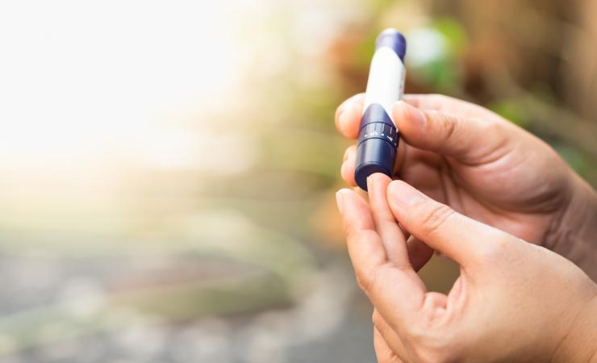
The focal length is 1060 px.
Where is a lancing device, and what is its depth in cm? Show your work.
Pixel: (381, 108)
Edge pixels: (365, 189), (393, 29)
Size in the image = √((393 − 365)² + (189 − 29)²) = 162 px
Actual size ≈ 7.9 cm
Depth = focal length × actual size / size in the image = 1060 × 7.9 / 162 = 51.7 cm
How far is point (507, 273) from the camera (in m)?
0.443
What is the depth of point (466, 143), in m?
0.550
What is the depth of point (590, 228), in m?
0.578
